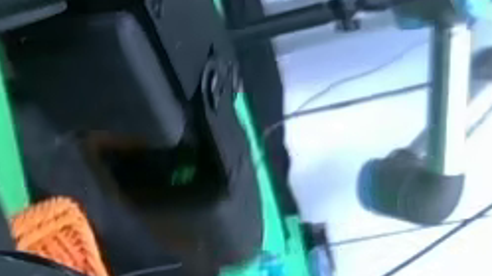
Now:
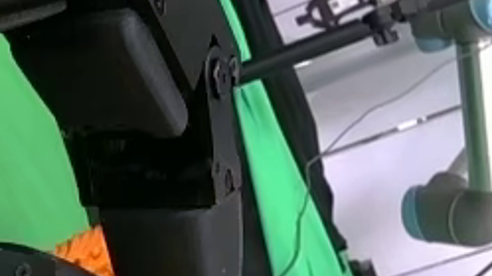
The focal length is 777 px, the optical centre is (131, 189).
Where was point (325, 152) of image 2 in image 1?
[290, 115]
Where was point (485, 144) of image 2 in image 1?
[444, 128]
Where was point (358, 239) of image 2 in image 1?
[312, 204]
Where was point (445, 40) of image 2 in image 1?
[422, 20]
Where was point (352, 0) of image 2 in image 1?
out of view
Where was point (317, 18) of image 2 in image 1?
out of view
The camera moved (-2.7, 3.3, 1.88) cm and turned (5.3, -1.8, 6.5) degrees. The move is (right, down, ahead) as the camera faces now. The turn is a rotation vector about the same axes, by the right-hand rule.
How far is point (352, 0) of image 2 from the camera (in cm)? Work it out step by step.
In image 1: out of view, so can't triangulate
Estimated depth ~ 142.5 cm
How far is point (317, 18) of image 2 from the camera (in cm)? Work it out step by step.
In image 1: out of view, so can't triangulate
Estimated depth ~ 146.3 cm
